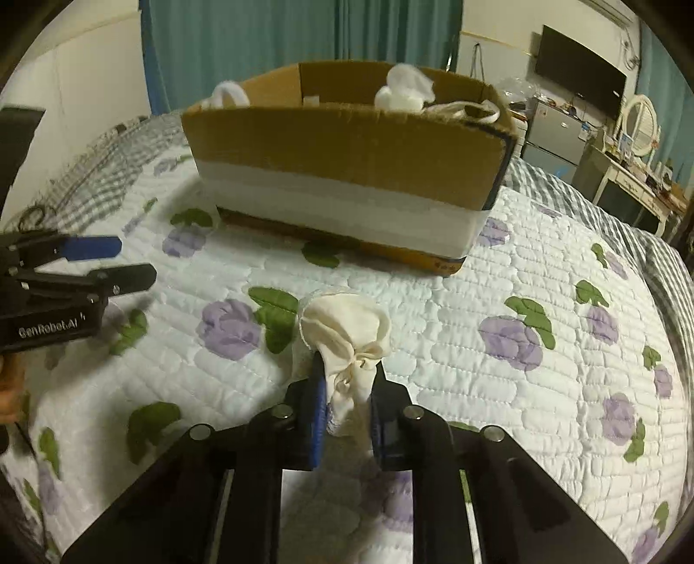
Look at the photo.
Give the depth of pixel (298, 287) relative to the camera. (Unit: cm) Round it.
~17 centimeters
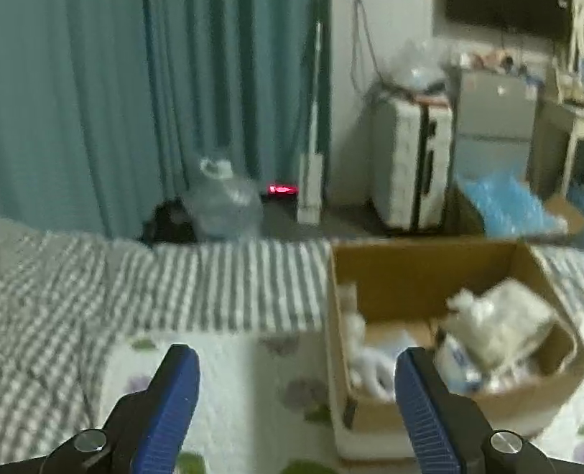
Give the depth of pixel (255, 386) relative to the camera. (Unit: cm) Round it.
~43 centimeters
